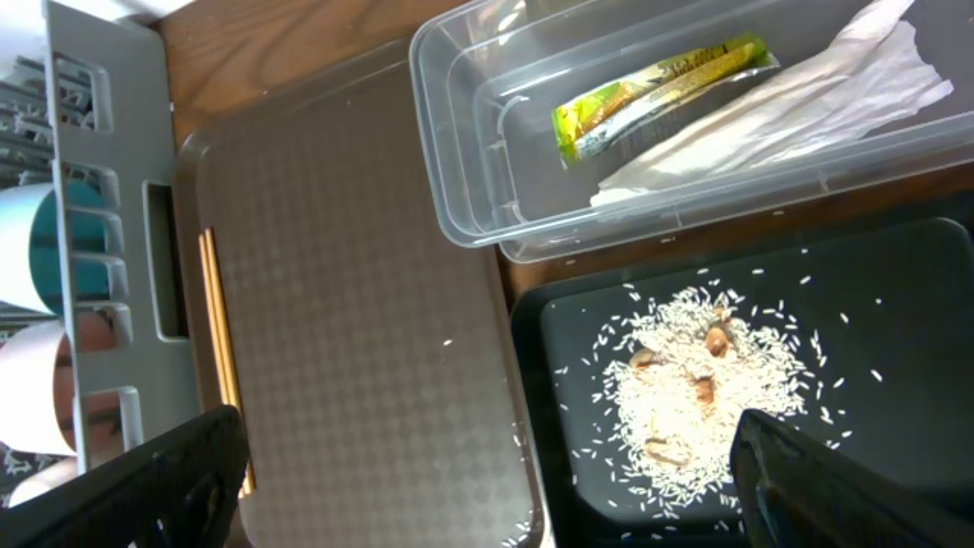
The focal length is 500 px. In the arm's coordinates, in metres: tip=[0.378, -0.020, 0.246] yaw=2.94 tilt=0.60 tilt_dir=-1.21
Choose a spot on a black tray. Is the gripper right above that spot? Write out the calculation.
Black tray: at (894, 258)
Where the gripper would land: (612, 348)
Offset right in the image ≈ 0.157 m
Offset up in the image ≈ 0.057 m
Image right, in the arm's axes = (cos(yaw), sin(yaw)) = (cos(2.94), sin(2.94)) = (-0.980, 0.200)
Image up, in the arm's axes = (-sin(yaw), cos(yaw)) = (-0.200, -0.980)
Move = offset right * image right + offset up * image up = 0.157 * (-0.980, 0.200) + 0.057 * (-0.200, -0.980) = (-0.165, -0.024) m
Goal = tip + move = (0.378, -0.020) + (-0.165, -0.024) = (0.213, -0.044) m
Length of the move = sqrt((-0.165)^2 + (-0.024)^2) = 0.167 m
Lined up (within 0.02 m)? 0.167 >= 0.02, so no
